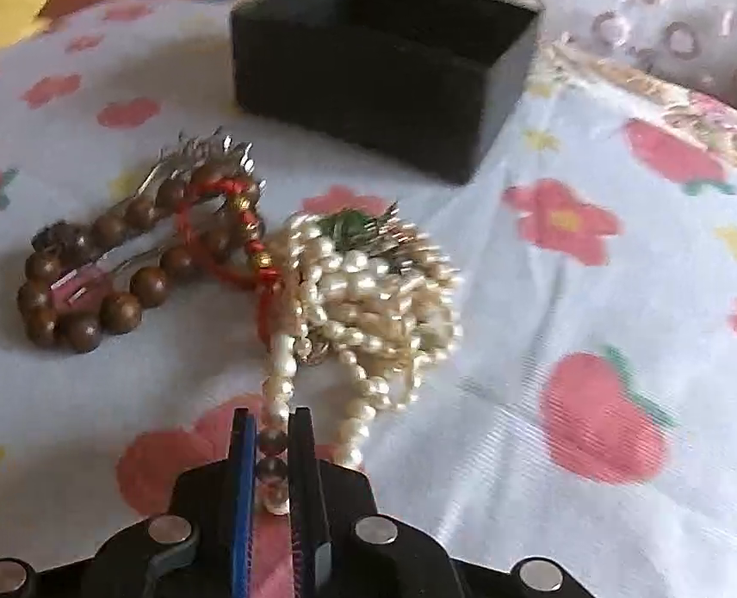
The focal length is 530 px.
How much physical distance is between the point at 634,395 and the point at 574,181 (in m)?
0.12

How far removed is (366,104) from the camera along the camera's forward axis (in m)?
0.22

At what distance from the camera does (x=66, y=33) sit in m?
0.35

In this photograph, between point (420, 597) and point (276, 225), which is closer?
point (420, 597)

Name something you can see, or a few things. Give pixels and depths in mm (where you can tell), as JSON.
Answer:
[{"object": "red cord bracelet", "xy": [227, 232]}, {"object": "black open box", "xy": [382, 64], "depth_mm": 205}, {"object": "brown wooden bead bracelet", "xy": [94, 284]}, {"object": "pearl necklace", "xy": [365, 288]}]

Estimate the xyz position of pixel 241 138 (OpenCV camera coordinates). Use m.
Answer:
(-0.059, -0.077, 0.241)

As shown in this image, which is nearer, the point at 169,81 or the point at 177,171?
the point at 177,171

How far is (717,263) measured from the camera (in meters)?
0.22

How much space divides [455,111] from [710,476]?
0.17 metres

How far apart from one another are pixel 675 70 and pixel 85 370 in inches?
85.38

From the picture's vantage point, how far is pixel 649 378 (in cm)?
17.0

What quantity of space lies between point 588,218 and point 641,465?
0.12 m

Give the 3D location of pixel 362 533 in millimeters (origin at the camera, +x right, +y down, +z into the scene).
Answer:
(0, 37, 79)

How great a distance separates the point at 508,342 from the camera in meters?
0.17

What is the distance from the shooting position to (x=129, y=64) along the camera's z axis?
299mm

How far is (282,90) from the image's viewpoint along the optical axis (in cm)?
23.7

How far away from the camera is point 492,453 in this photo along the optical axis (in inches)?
5.72

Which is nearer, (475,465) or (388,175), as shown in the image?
(475,465)
